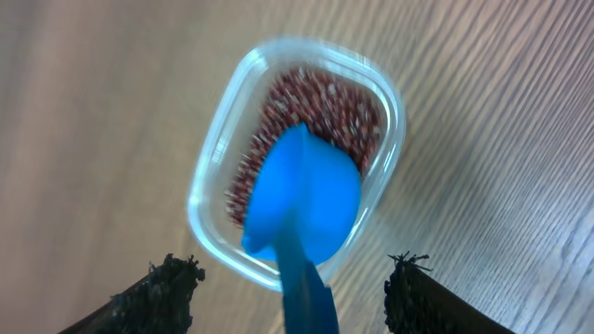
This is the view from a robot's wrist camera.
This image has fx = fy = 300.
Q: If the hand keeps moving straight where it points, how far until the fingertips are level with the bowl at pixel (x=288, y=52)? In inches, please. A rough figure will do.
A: The bowl at pixel (x=288, y=52) is 5 in ahead.
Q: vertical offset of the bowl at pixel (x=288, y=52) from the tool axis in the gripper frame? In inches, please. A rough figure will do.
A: Move the gripper 2 in up.
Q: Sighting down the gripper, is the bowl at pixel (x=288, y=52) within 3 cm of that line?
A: no
